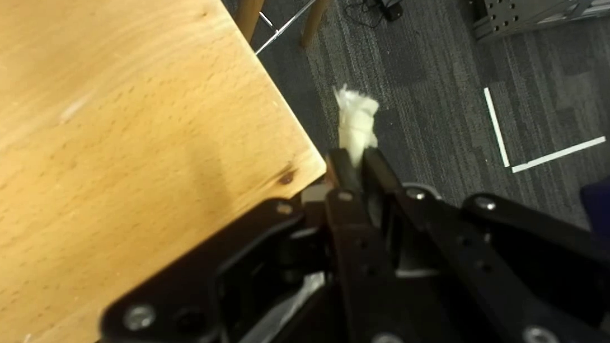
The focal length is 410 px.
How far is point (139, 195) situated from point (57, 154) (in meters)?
0.04

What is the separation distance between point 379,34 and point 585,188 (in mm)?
939

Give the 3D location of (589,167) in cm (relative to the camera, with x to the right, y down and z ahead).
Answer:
(103.8, -1.4, 151.5)

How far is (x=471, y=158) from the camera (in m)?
1.35

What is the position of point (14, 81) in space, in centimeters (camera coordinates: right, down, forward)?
(-14.4, -4.4, 20.1)

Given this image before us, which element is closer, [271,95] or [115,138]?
[115,138]

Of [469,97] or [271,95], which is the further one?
[469,97]

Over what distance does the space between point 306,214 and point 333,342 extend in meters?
0.05

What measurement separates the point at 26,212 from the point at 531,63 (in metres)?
1.62

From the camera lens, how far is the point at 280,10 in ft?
3.88

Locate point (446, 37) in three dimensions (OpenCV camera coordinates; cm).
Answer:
(46.7, -44.3, 135.7)

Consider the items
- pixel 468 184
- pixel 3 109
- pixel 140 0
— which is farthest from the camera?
pixel 468 184

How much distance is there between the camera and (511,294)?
3.07 inches

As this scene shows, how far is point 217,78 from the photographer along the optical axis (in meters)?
0.23

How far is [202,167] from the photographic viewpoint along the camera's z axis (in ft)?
0.75

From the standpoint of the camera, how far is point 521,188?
1408 mm

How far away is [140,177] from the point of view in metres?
0.22

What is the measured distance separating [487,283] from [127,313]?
7.0cm

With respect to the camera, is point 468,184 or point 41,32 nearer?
point 41,32

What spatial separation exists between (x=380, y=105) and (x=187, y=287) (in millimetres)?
1224

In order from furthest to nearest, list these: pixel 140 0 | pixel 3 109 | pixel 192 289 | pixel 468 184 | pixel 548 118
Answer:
pixel 548 118 → pixel 468 184 → pixel 140 0 → pixel 3 109 → pixel 192 289

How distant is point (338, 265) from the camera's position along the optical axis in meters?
0.09

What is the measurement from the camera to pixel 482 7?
4.443 feet
